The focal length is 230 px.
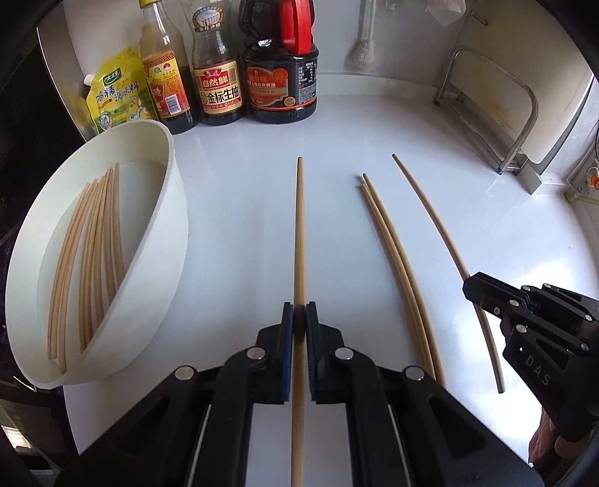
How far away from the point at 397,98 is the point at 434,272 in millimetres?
361

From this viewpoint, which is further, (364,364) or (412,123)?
(412,123)

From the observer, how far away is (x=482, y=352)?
0.147 metres

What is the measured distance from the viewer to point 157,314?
14.0cm

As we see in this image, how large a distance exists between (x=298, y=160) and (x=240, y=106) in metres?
0.154

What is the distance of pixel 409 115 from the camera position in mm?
314

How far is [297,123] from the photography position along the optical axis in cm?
28.7

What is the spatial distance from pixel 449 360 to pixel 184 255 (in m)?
0.242

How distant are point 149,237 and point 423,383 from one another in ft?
0.474

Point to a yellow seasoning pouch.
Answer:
(112, 97)

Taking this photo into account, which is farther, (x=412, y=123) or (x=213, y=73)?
(x=412, y=123)

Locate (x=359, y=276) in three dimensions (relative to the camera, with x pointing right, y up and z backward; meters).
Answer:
(0.050, -0.021, -0.185)

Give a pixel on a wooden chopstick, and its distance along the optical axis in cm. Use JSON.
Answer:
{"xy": [299, 232], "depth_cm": 16.7}

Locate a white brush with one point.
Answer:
(363,49)

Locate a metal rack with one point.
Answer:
(516, 112)

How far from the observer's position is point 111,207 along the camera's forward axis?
191mm

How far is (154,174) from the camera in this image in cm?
21.1

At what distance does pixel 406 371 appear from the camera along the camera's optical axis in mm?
66

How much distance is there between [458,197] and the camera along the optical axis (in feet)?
0.752

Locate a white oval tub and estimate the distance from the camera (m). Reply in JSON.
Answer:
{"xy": [157, 262], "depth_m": 0.123}

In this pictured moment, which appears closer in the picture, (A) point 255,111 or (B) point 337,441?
(B) point 337,441

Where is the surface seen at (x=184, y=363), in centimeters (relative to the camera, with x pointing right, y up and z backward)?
(-9.0, -8.9, -14.8)
